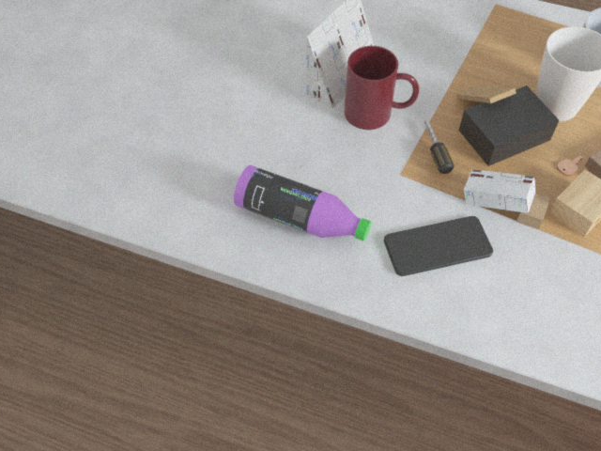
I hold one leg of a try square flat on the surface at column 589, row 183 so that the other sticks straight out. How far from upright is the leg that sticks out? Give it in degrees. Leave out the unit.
0

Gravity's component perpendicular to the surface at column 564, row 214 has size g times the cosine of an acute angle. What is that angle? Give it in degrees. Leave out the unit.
90

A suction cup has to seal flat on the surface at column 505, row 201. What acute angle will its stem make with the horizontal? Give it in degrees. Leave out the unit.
0

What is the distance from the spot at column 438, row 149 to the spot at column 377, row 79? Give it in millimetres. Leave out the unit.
154

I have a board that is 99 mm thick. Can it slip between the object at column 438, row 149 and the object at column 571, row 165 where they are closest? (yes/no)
yes

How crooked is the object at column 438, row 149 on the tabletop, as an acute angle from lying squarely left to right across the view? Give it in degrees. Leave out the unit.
77

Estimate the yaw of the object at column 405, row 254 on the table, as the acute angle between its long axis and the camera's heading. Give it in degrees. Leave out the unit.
76

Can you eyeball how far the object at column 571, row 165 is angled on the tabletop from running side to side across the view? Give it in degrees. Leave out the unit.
38

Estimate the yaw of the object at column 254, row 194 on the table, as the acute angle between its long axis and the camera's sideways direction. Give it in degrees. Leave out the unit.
24

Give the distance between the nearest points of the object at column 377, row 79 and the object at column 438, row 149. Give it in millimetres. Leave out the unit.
33

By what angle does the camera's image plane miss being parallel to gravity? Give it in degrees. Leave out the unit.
56

